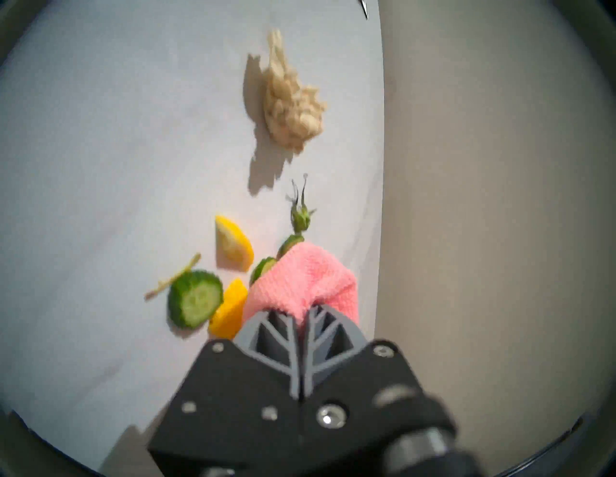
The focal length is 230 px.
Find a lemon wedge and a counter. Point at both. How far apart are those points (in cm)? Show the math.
Lemon wedge: pixel (233, 248), depth ~ 12.0 cm
Counter: pixel (100, 166), depth ~ 6.4 cm
Offset in the image plane ~ 4.0 cm
Depth offset = 12.0 - 6.4 = 5.6 cm
Distance = sqrt(offset in the image plane**2 + depth offset**2) = sqrt(4.0**2 + 5.6**2) = 6.9 cm
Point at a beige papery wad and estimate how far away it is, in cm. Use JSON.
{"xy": [293, 109], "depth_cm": 13.1}
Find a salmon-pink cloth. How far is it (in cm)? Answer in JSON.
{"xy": [300, 280], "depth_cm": 11.3}
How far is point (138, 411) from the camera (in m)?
0.075
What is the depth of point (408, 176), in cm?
80.0
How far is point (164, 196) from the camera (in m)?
0.087
